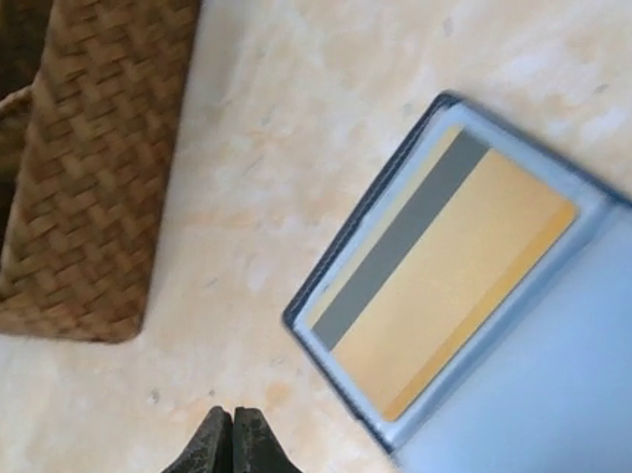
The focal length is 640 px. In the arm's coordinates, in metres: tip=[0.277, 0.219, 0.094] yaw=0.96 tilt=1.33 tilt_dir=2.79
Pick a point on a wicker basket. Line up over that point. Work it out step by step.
Wicker basket: at (30, 235)
Where the gripper would land: (406, 455)
Gap right in the image: about -0.147 m
Gap up in the image: about 0.109 m
Image right, in the arm's axes = (cos(yaw), sin(yaw)) = (cos(0.96), sin(0.96)) = (0.574, 0.819)
Image up, in the arm's axes = (-sin(yaw), cos(yaw)) = (-0.819, 0.574)
Move = gap right * image right + gap up * image up = -0.147 * (0.574, 0.819) + 0.109 * (-0.819, 0.574) = (-0.174, -0.058) m
Target = tip + move = (0.277, 0.219) + (-0.174, -0.058) = (0.103, 0.161) m
Distance to move = sqrt((-0.174)^2 + (-0.058)^2) = 0.183 m
Lined up already (within 0.02 m)? 0.183 >= 0.02, so no
